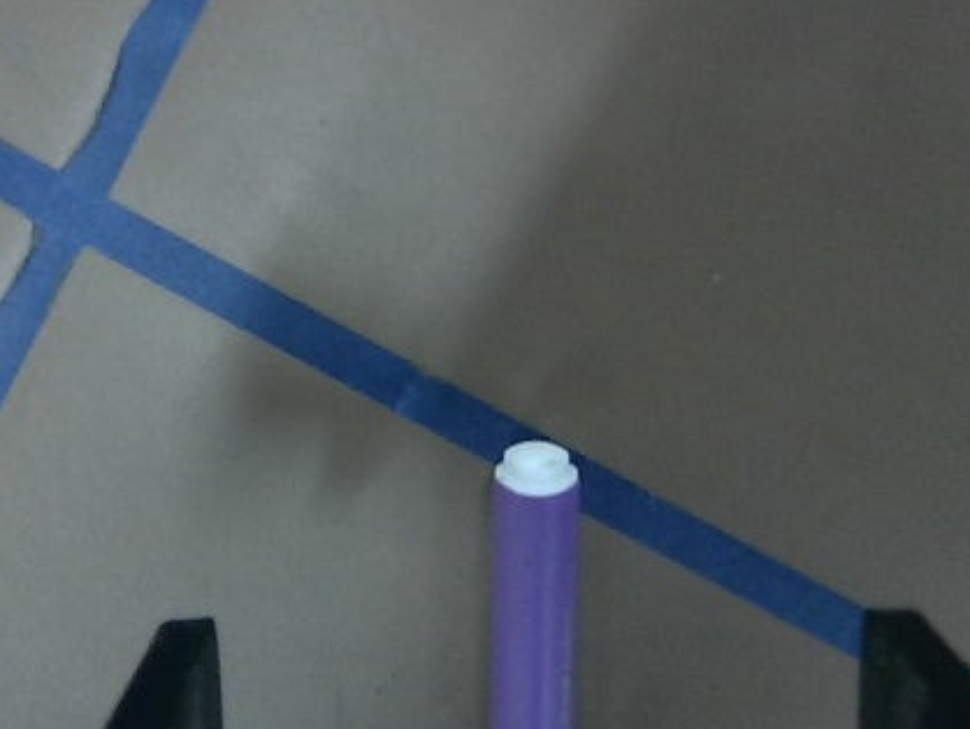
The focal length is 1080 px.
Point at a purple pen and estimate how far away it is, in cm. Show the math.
Pixel: (539, 493)
Edges: (492, 624), (573, 624)
Span in pixels = 573 - 492 = 81 px
Real span ~ 1.5 cm
Distance from the camera = focal length * real span / span in pixels = 1080 * 1.5 / 81 = 20.0 cm
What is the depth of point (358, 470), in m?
0.206
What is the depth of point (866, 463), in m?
0.204
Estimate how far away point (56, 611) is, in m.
0.210
